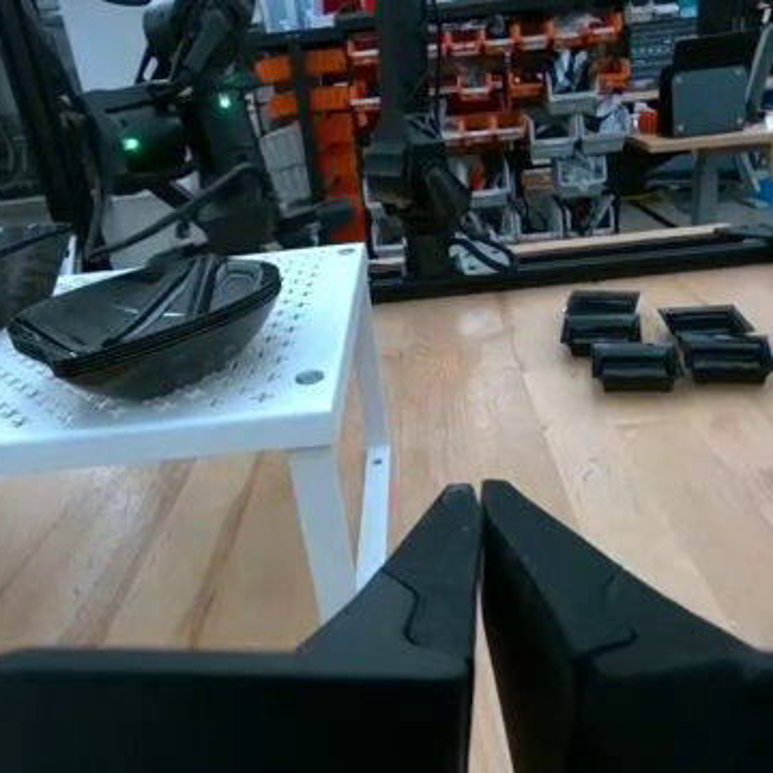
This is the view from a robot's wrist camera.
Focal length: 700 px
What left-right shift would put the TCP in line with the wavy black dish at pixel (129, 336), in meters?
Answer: 0.09 m to the left
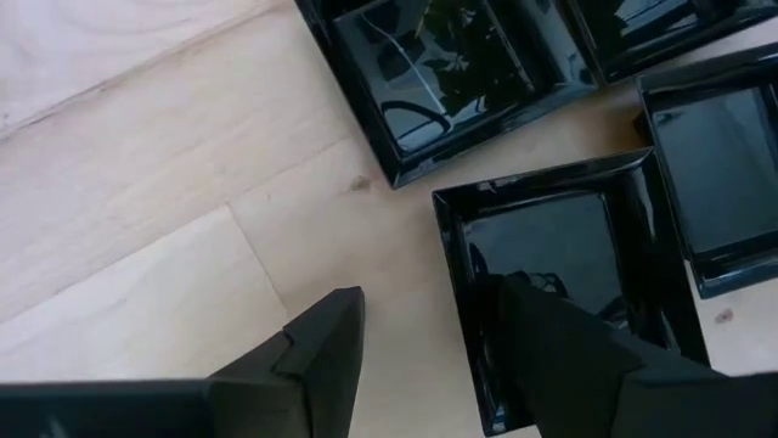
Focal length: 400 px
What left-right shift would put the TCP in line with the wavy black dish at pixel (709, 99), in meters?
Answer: 0.08 m to the right
